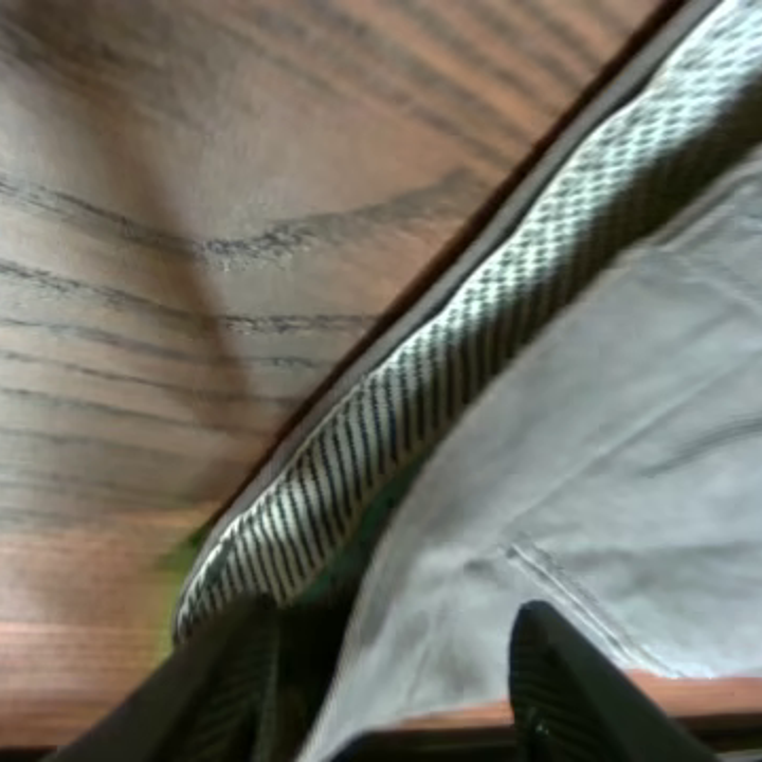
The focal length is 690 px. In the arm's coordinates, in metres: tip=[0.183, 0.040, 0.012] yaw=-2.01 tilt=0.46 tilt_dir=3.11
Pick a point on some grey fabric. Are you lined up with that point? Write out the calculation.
Grey fabric: at (756, 473)
Spot straight below the gripper: (370, 511)
Offset right in the picture ≈ 0.071 m
Offset up in the picture ≈ -0.011 m (as if seen from straight overhead; perspective puts the point's pixel above the landing spot)
Picture right, in the arm's axes = (cos(yaw), sin(yaw)) = (cos(-2.01), sin(-2.01)) = (-0.425, -0.905)
Picture up, in the arm's axes = (-sin(yaw), cos(yaw)) = (0.905, -0.425)
Move = offset right × picture right + offset up × picture up = 0.071 × (-0.425, -0.905) + (-0.011) × (0.905, -0.425) = (-0.040, -0.060) m
New position = tip + move = (0.183, 0.040) + (-0.040, -0.060) = (0.143, -0.020) m
Length of the move = √((-0.040)² + (-0.060)²) = 0.072 m
Lined up (within 0.02 m)? 0.072 ≥ 0.02, so no
